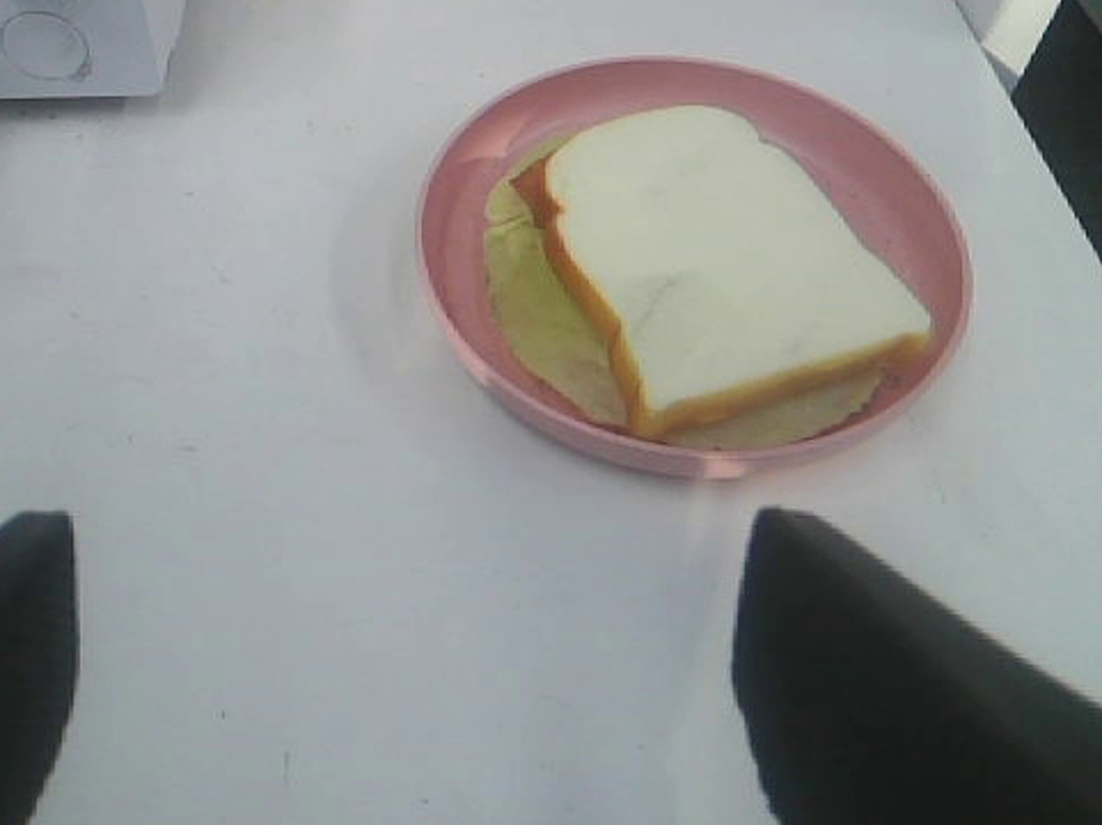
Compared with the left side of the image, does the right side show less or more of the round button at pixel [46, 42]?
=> less
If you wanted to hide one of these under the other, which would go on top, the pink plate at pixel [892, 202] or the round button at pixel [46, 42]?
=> the pink plate
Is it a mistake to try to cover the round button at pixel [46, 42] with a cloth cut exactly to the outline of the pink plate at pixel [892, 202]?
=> no
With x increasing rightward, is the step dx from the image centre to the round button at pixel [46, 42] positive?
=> no
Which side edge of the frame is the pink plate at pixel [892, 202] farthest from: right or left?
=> left
